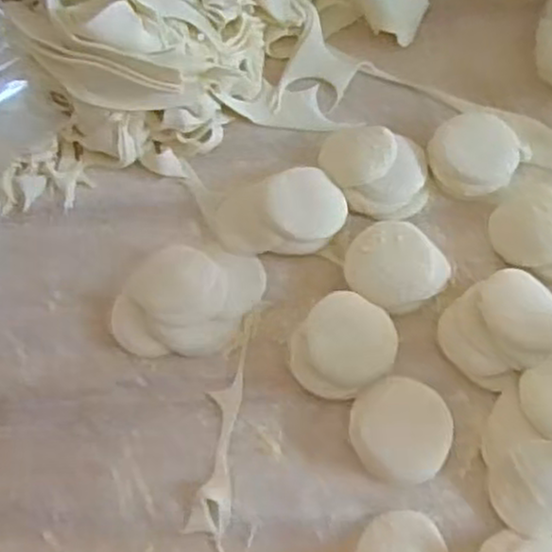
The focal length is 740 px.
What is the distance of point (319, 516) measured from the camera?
492 mm

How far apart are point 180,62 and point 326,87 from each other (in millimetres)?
127

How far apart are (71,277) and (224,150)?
5.94 inches

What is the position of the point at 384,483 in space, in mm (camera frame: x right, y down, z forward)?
(69, 130, 492)

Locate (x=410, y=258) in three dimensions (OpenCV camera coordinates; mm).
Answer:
(93, -13, 514)

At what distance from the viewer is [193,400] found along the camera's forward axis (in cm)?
51.7

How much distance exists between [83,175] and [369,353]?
0.830 ft

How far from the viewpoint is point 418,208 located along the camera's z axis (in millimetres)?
558

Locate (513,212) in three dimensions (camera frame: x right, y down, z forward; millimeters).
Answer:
(171, -46, 531)

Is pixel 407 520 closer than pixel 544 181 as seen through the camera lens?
Yes

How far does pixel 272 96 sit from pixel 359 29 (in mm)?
94

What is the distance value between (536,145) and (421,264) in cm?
13.9

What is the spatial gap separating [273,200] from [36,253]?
0.179 metres

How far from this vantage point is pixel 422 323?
52.9 cm

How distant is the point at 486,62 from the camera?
58.8 centimetres

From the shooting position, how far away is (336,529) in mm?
490

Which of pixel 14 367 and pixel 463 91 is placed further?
pixel 463 91

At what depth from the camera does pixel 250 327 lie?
529 mm

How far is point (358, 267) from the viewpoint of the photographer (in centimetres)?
51.8

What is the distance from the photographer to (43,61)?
52.5 centimetres

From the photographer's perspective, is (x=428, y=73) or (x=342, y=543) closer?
(x=342, y=543)
